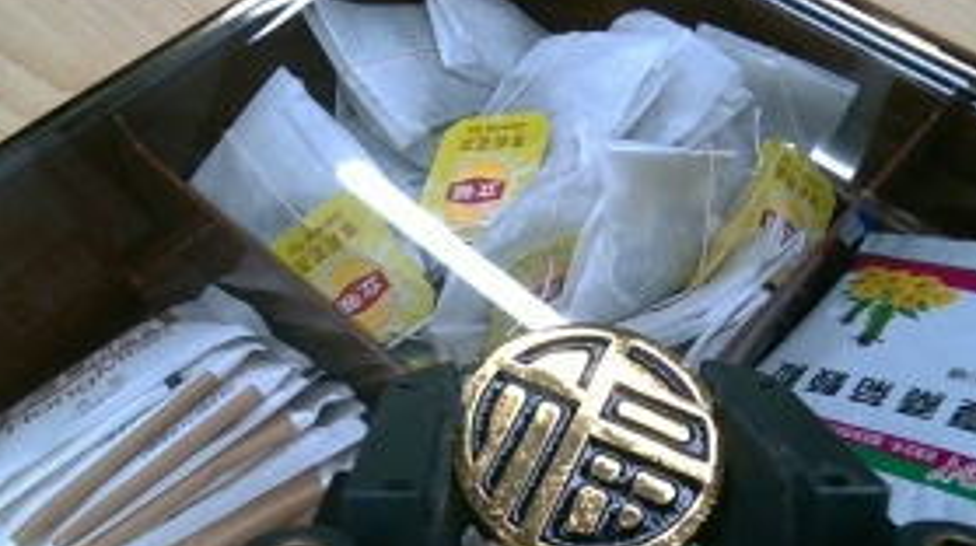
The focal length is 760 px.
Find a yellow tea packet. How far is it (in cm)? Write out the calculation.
Position in the image: (491, 152)
Edges: (437, 214), (527, 112)
Size in the image = sqrt((527 - 437)^2 + (214 - 112)^2) = 136 px
True size: about 2.9 cm
Distance from the camera = focal length * true size / size in the image = 760 * 2.9 / 136 = 16.2 cm
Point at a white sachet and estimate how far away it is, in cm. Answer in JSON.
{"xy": [484, 33], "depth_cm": 18.7}
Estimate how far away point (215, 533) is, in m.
0.126
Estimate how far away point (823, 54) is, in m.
0.171
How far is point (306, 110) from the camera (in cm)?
16.6
